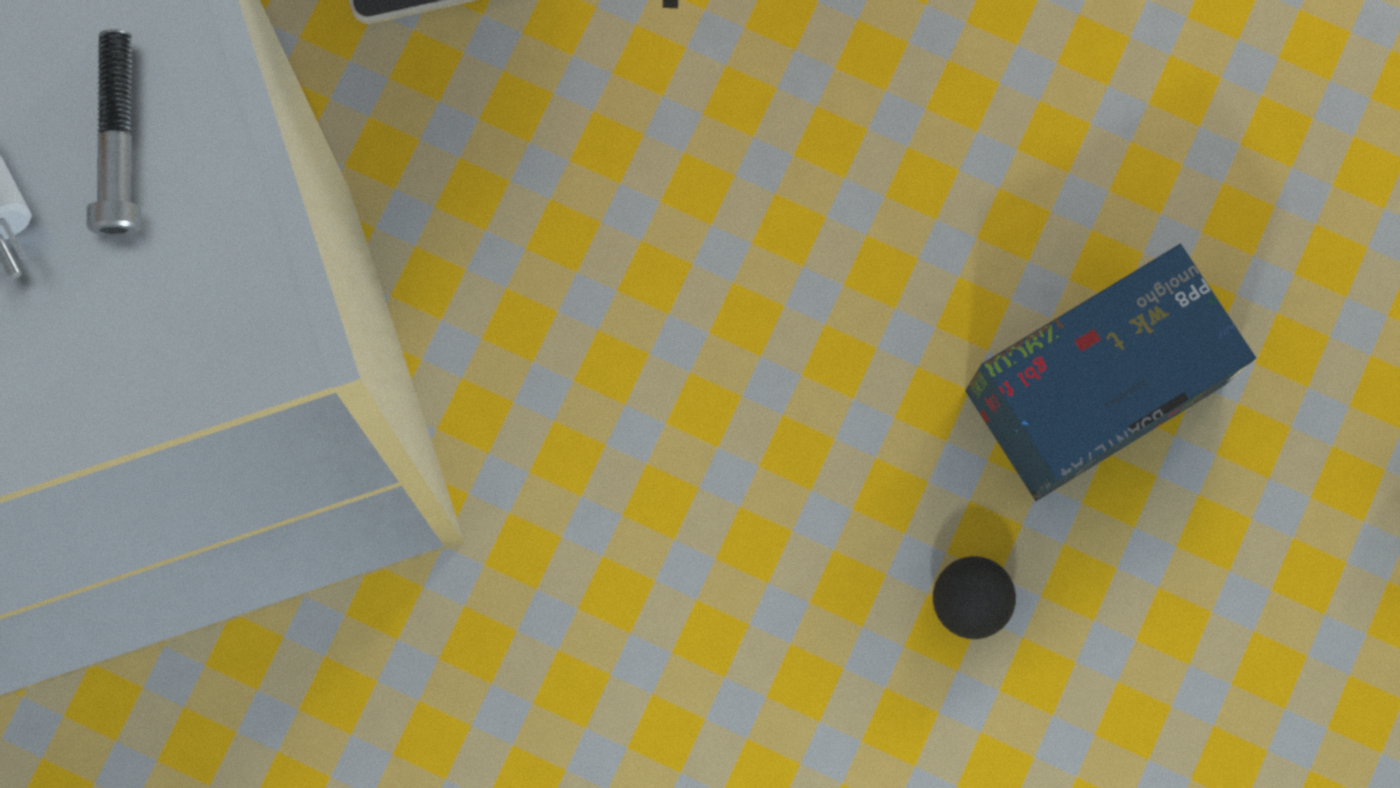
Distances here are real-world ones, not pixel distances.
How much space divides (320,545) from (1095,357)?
0.410m

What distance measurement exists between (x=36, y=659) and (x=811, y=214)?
1.536ft

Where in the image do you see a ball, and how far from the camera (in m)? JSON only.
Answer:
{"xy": [974, 597], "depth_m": 1.280}

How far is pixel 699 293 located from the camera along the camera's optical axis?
53.21 inches

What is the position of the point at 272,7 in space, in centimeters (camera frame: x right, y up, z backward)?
(-23.3, 21.1, -137.8)

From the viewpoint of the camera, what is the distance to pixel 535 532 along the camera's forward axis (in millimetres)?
1327

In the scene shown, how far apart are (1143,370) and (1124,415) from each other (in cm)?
2.5

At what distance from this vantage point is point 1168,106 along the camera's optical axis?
1.374 m

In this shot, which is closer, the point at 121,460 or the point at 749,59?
the point at 121,460

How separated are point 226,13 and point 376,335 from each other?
235mm

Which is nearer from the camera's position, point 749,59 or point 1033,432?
point 1033,432

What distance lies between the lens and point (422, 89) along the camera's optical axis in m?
1.371

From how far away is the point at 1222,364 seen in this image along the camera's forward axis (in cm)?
127.0

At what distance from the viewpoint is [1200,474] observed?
4.385 feet

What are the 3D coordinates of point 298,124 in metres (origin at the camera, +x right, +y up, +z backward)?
(-0.165, 0.111, -1.042)

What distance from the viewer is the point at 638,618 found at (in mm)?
1319

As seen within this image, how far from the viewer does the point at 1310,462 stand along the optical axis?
133.8cm

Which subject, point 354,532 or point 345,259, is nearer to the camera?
point 345,259
